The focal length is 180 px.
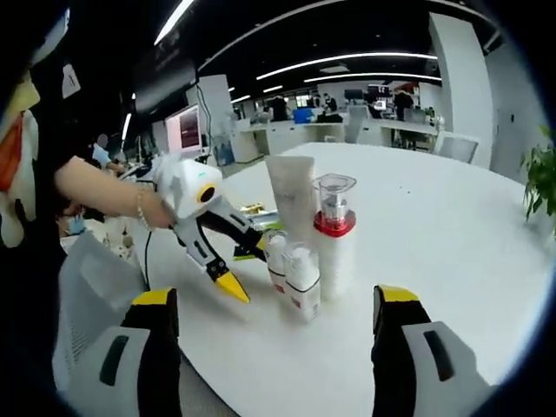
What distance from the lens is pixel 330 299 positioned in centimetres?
23.0

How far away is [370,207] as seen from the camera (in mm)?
411

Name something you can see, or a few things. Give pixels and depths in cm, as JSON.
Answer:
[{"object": "tall white tube", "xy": [293, 192], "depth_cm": 20.0}, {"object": "red-collared pump bottle", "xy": [333, 234], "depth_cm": 17.1}]

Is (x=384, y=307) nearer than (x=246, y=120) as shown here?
Yes

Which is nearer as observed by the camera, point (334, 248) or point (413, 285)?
point (334, 248)

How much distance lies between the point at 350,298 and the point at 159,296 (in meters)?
0.237

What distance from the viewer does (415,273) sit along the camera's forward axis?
0.727 feet

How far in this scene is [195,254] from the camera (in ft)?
0.685

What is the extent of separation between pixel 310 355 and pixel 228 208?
22.9cm

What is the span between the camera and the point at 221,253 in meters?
0.367

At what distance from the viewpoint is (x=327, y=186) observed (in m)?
0.165

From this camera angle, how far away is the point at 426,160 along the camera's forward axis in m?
0.637

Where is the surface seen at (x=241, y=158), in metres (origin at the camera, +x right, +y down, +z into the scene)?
(-0.738, -1.100, 3.837)

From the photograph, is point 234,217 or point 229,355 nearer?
point 229,355

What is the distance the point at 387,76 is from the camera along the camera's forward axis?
3551 millimetres

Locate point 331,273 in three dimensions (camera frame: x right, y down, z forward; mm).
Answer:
(65, 74, 197)

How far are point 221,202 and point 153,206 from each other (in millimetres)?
106

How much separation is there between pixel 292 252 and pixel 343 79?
6.010m
